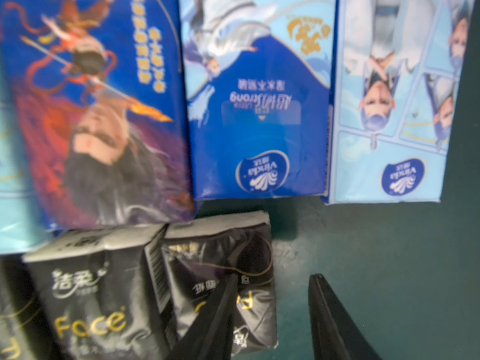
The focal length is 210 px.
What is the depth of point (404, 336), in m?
0.142
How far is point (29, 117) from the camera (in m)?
0.065
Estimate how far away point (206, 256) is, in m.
0.086
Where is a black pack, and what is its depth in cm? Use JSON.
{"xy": [217, 246], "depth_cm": 8.7}
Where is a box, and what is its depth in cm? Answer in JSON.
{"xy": [258, 39], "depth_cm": 6.8}
